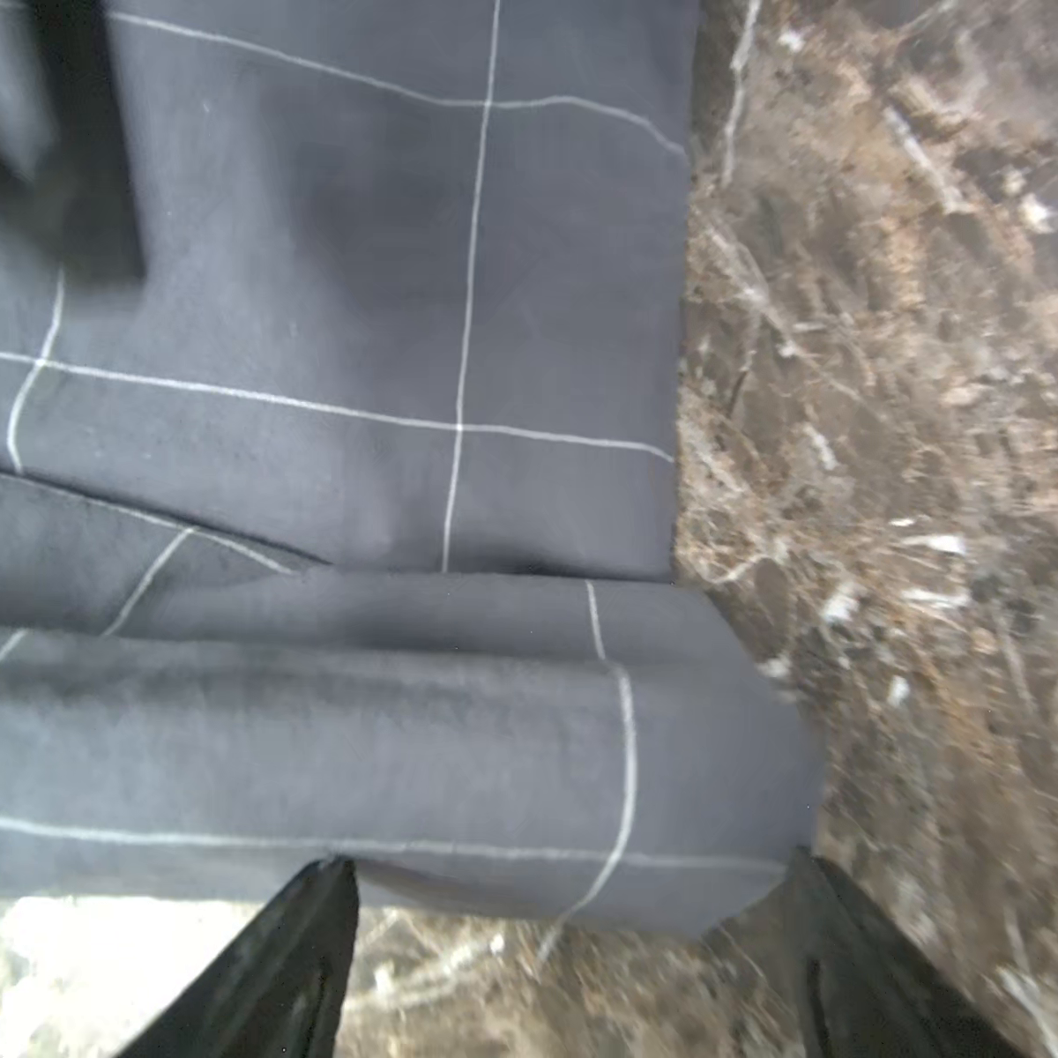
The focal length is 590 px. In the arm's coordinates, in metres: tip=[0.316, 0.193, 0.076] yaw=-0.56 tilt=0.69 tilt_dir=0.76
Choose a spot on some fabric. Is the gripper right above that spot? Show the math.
Fabric: at (302, 479)
Spot straight below the gripper: (546, 845)
Offset right in the picture ≈ -0.054 m
Offset up in the picture ≈ 0.071 m
Picture right, in the arm's axes = (cos(yaw), sin(yaw)) = (cos(-0.56), sin(-0.56)) = (0.847, -0.531)
Picture up, in the arm's axes = (-sin(yaw), cos(yaw)) = (0.531, 0.847)
Move = offset right · picture right + offset up · picture up = -0.054 · (0.847, -0.531) + 0.071 · (0.531, 0.847) = (-0.008, 0.089) m
Target = tip + move = (0.316, 0.193) + (-0.008, 0.089) = (0.308, 0.282) m
Distance to move = √((-0.008)² + 0.089²) = 0.089 m
Lined up (within 0.02 m)? 0.089 ≥ 0.02, so no
